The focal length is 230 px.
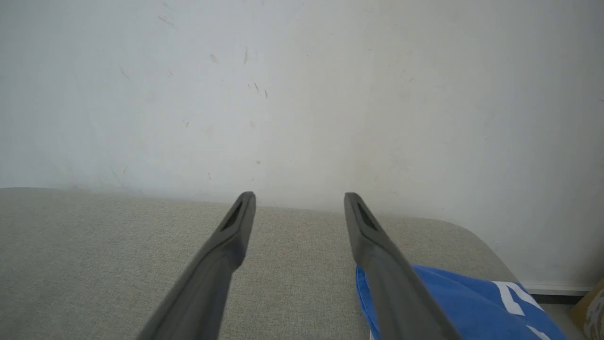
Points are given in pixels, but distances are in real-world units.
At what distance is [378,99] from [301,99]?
0.147 meters

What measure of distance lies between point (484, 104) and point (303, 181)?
0.385 m

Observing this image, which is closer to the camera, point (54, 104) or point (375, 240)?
point (375, 240)

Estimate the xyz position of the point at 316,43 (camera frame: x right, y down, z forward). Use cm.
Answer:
(2.8, -22.0, 40.6)

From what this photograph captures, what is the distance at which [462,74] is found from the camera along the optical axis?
401mm

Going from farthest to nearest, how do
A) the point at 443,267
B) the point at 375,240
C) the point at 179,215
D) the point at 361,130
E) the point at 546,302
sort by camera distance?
1. the point at 546,302
2. the point at 361,130
3. the point at 179,215
4. the point at 443,267
5. the point at 375,240

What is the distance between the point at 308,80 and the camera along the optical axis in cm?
43.7

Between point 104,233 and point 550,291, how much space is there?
1.049 metres

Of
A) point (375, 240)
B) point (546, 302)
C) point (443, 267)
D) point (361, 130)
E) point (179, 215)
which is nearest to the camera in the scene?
point (375, 240)

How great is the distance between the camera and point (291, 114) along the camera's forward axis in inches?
18.51

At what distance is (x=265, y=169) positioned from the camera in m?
0.536

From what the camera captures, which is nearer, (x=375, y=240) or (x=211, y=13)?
(x=375, y=240)

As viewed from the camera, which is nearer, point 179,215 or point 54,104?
point 179,215

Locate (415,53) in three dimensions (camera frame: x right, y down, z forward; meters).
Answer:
(0.199, -0.199, 0.395)

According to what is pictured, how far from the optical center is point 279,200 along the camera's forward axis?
574 mm

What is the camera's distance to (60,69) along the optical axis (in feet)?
1.580

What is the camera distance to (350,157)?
499 mm

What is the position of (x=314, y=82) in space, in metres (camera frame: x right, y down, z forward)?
(0.027, -0.161, 0.437)

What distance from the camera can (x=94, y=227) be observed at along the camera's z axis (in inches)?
13.73

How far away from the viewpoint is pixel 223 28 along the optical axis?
41.1 centimetres

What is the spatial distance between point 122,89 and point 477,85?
2.307 ft

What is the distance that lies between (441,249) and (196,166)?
52.6 centimetres

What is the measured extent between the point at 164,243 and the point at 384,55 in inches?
18.18
